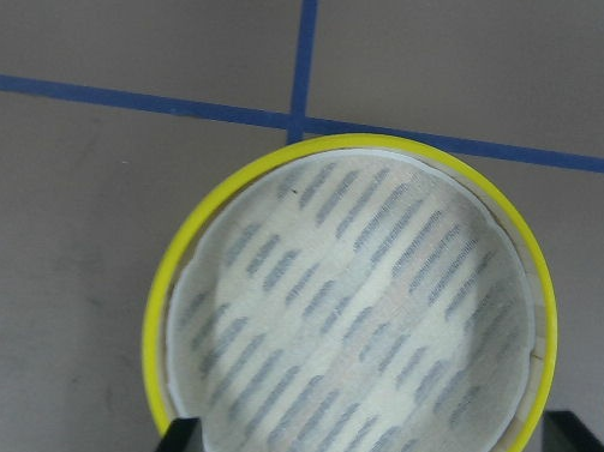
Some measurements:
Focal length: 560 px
camera to the point at x=350, y=30 distance pls
Measure in mm. Digits only. Answer: 350
Could you estimate how far the point at x=215, y=20 is from the camera? Measure in mm. Digits only. Answer: 345
So how far away from us is the point at x=365, y=264 in this picture? Measure in mm. Digits only. Answer: 329
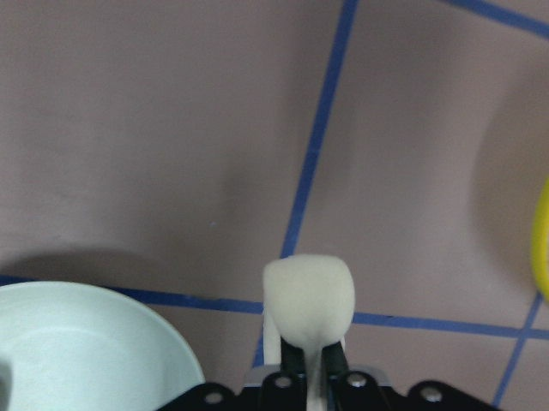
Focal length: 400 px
camera to the point at x=113, y=342 distance pls
Measure in mm. Digits only. Answer: 280
Could you estimate how far the point at x=333, y=174 is from the camera? Measure in mm. Digits only. Answer: 298
So how far away from us is the point at x=152, y=102 in this picture? Measure in mm. Digits only. Answer: 257
